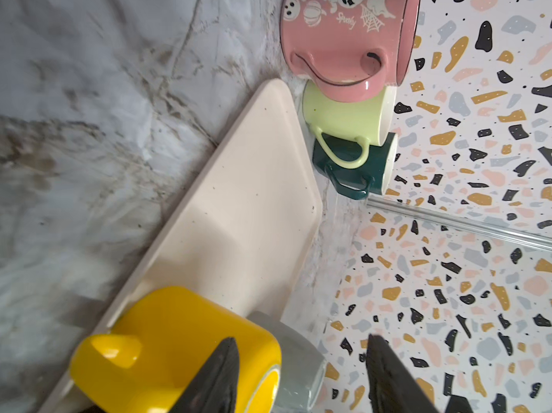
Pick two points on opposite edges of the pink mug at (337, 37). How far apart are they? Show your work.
Physical size: about 14.0 cm
Edges: (281, 42), (414, 32)
Size in pixels = sqrt((414 - 281)^2 + (42 - 32)^2) = 133 px
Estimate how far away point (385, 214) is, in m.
0.97
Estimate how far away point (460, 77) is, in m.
0.52
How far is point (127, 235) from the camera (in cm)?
16.8
